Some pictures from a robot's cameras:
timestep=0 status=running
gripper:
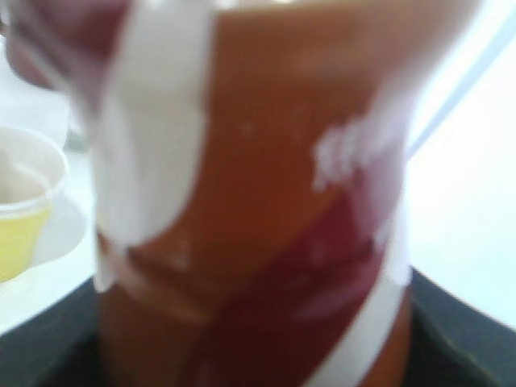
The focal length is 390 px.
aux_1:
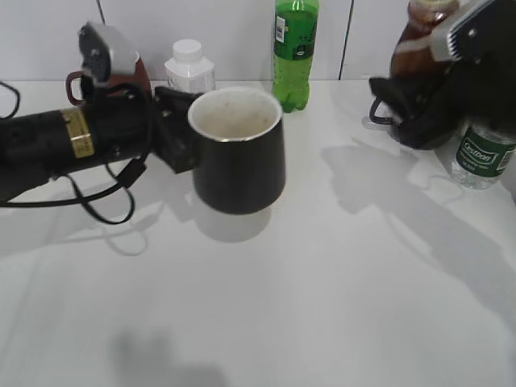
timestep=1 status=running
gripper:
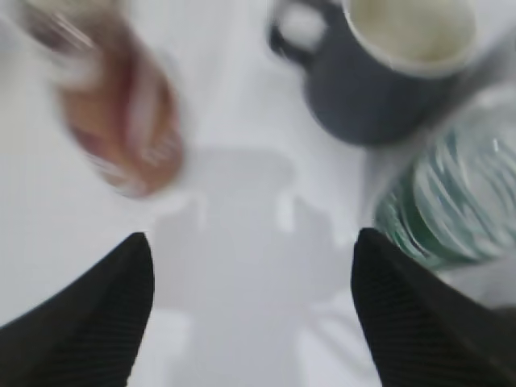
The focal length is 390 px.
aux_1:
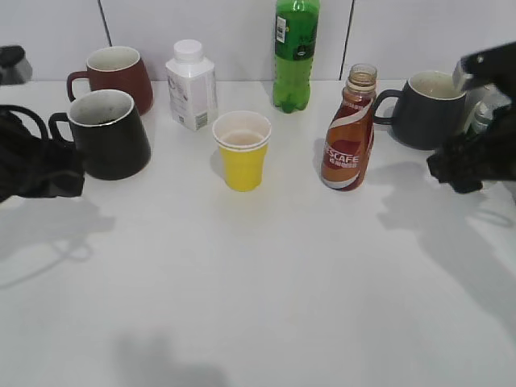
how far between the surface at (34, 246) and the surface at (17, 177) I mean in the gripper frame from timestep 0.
0.045 m

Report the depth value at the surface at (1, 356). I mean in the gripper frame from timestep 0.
0.063 m

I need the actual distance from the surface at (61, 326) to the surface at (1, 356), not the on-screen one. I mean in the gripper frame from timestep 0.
0.011 m

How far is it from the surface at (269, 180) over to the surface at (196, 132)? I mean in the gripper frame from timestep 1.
0.045 m

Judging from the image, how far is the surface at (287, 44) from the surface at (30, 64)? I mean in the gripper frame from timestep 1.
0.137 m

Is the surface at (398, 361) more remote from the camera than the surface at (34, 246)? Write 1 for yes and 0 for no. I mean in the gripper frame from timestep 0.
0

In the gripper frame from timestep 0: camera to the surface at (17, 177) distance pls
0.240 m

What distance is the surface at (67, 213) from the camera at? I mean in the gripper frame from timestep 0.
0.254 m

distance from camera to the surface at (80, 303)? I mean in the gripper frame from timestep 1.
0.082 m

